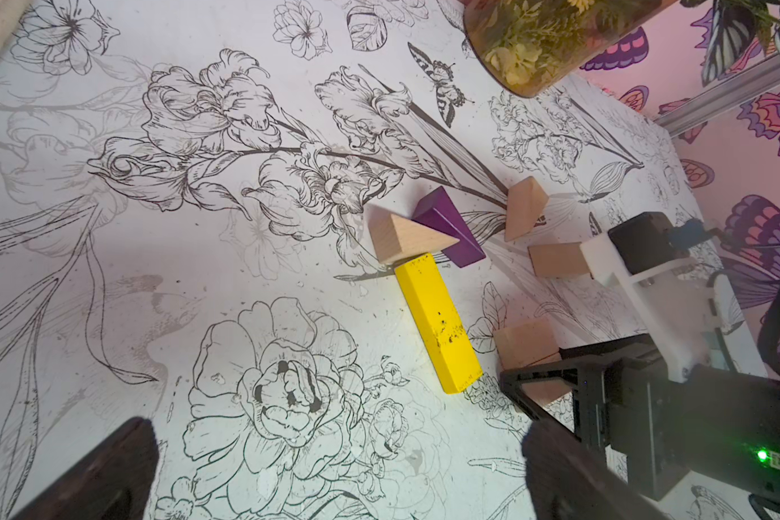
the yellow bar at (422, 285) approach depth from the fingertips (centimetres) ... 16.8
the yellow bar at (422, 285) lateral offset relative to the gripper (centimetres; use signs: + is right) ... +5.9
